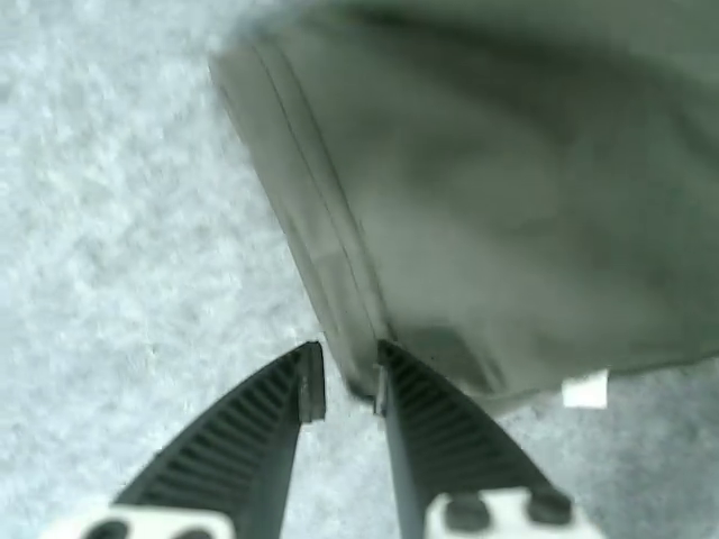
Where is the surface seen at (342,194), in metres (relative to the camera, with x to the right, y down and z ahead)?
(-0.005, -0.027, 0.177)

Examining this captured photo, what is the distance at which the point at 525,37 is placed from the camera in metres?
0.161

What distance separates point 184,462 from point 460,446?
0.049 m

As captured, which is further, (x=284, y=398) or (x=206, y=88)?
(x=206, y=88)

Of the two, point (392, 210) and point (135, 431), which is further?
point (135, 431)

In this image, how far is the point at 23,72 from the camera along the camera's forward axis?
0.563 ft

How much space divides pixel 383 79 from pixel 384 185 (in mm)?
35

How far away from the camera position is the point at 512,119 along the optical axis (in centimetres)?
16.8

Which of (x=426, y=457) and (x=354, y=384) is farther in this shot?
(x=354, y=384)

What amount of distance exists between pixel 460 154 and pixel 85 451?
0.197 meters

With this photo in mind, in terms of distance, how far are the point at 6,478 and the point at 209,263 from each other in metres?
0.144

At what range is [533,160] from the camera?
0.564 ft

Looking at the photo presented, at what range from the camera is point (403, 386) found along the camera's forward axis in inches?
4.50

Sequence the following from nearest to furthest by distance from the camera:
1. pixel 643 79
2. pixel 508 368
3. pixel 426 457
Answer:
pixel 426 457, pixel 643 79, pixel 508 368

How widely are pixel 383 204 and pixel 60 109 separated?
0.116 m

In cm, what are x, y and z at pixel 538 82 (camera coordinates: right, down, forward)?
(5.9, -6.1, 16.5)

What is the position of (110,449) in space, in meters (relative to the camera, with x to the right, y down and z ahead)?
(-0.105, 0.077, 0.218)

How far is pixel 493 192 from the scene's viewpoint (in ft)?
0.574

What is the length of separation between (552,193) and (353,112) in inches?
2.90

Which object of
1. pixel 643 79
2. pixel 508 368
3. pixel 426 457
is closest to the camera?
pixel 426 457

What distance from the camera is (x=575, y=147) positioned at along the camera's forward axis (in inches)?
6.73

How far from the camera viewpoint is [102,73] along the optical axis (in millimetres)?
171

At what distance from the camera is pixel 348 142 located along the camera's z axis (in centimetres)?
17.3
